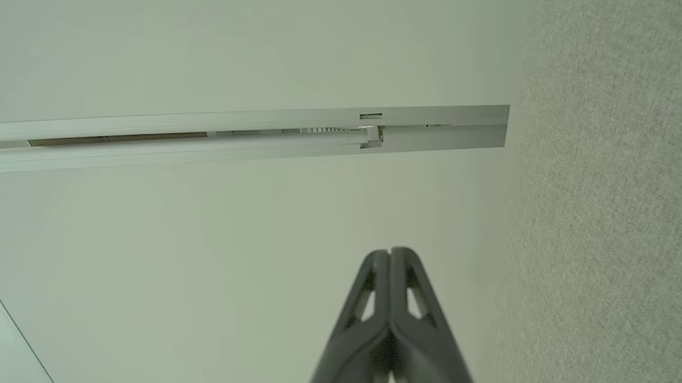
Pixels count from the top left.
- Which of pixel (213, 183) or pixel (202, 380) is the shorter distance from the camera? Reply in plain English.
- It looks like pixel (213, 183) is nearer.
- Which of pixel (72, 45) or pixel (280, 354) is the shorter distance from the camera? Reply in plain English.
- It looks like pixel (72, 45) is nearer.
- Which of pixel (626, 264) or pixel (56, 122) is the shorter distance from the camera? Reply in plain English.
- It looks like pixel (626, 264) is nearer.
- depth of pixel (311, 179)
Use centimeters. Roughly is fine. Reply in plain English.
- Close to 79 centimetres.
